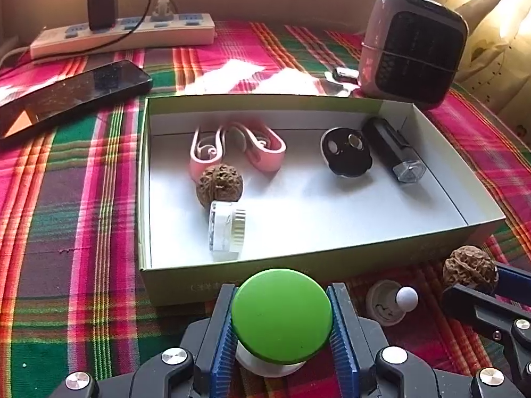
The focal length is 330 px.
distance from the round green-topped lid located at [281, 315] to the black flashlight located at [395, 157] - 0.194 m
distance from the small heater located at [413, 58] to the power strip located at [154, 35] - 0.311 m
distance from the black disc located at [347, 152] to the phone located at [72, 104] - 0.240 m
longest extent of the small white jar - 0.026 m
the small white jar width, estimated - 0.018 m
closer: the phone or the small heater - the phone
